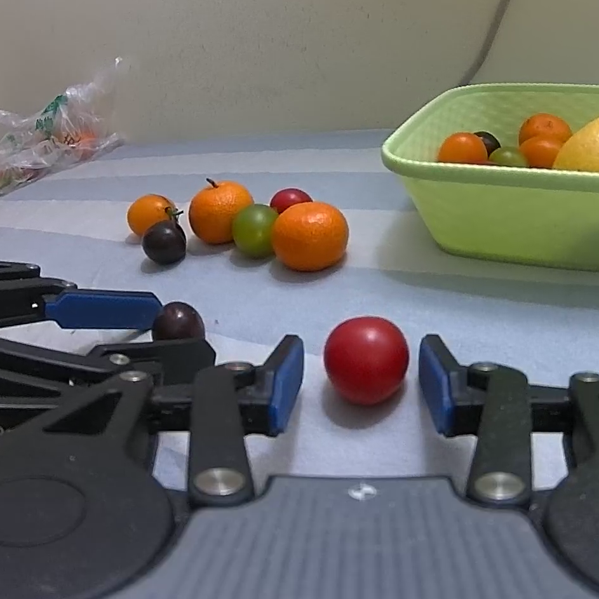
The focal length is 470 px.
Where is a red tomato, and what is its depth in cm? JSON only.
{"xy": [366, 359], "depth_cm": 13.5}
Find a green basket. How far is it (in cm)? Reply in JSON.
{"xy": [568, 234], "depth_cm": 19.0}
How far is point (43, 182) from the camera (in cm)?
51.8
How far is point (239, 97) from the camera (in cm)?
51.3
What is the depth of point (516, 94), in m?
0.323
